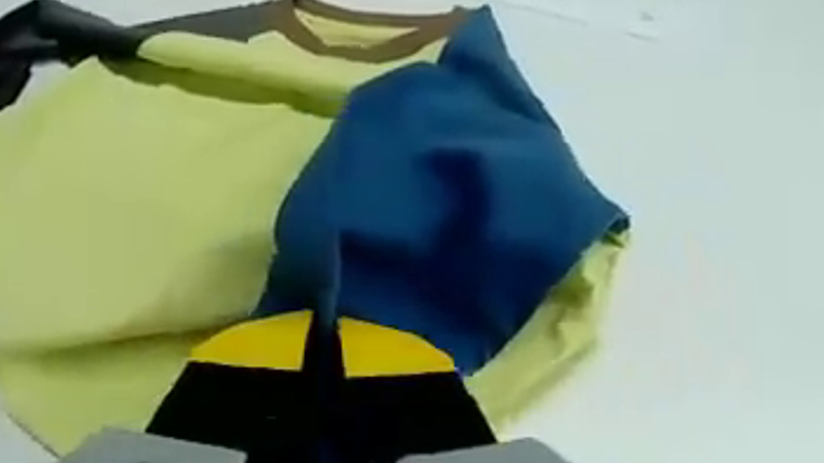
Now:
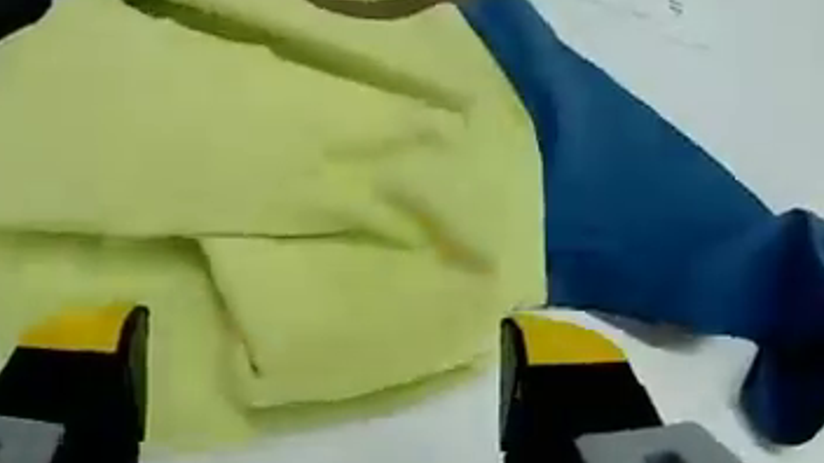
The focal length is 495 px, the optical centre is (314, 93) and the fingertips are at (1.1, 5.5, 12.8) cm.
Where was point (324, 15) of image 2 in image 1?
[330, 64]
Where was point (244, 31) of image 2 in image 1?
[257, 90]
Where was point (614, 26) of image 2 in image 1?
[592, 41]
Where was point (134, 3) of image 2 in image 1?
[124, 72]
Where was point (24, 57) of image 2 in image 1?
[12, 137]
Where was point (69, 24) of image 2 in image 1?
[60, 98]
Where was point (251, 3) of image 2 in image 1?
[258, 60]
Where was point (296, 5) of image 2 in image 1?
[301, 58]
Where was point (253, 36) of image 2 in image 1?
[268, 94]
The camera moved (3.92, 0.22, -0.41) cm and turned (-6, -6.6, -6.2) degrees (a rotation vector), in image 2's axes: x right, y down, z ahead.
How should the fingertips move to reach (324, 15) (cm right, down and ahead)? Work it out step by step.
Same point in image 1: (330, 64)
Lens distortion: small
Without the rotation = (330, 64) rotated by (6, 6.6, 6.2) degrees = (394, 16)
Shift in x = 394 − 324 = 70 px
Pixels from centre = 394 − 314 = 80 px
Depth = (focal length × move right − pixels from centre × move ahead) / shift = (495 × 3.92 − 80 × (-0.41)) / 70 = (1940.4 − (-32.8)) / 70 = 1973.2 / 70 = 28.2 cm
Right of the camera = (x − centre x) × depth / focal length = (324 − 314) × 28.2 / 495 = 0.6 cm
Down from the camera = (y − centre y) × depth / focal length = (15 − 93) × 28.2 / 495 = -4.4 cm
From the fingertips = (right, down, depth) − fingertips = (0.6, -4.4, 28.2) − (1.1, 5.5, 12.8) = (-0.5, -9.9, 15.4) cm
Between the fingers? no
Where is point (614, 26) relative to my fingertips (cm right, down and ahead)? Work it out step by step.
Same point in image 1: (592, 41)
Lens distortion: large, but it mostly cancels out here
Without the rotation = (592, 41) rotated by (6, 6.6, 6.2) degrees = (685, 18)
Shift in x = 685 − 614 = 71 px
Pixels from centre = 685 − 314 = 371 px
Depth = (focal length × move right − pixels from centre × move ahead) / shift = (495 × 3.92 − 371 × (-0.41)) / 71 = (1940.4 − (-152.11)) / 71 = 2092.51 / 71 = 29.5 cm
Right of the camera ≈ 20.7 cm
Down from the camera ≈ -4.6 cm
From the fingertips = (right, down, depth) − fingertips = (20.7, -4.6, 29.5) − (1.1, 5.5, 12.8) = (19.6, -10.1, 16.7) cm
Between the fingers? no
